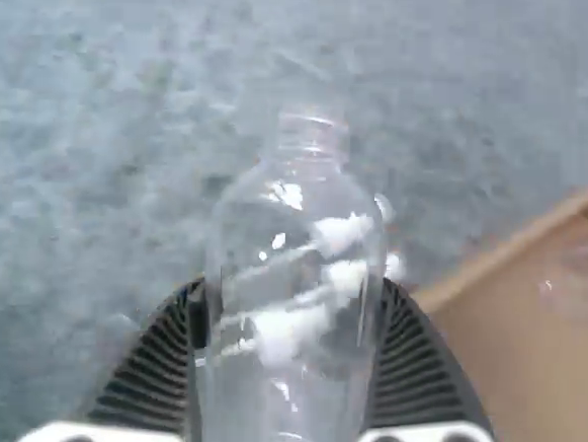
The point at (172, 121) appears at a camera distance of 0.249 m.
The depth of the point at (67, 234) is 0.225 m.
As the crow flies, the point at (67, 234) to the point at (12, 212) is 0.028 m.
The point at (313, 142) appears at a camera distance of 0.256 m.
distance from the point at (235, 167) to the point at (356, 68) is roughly 0.103 m
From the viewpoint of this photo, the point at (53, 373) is 0.207 m away.
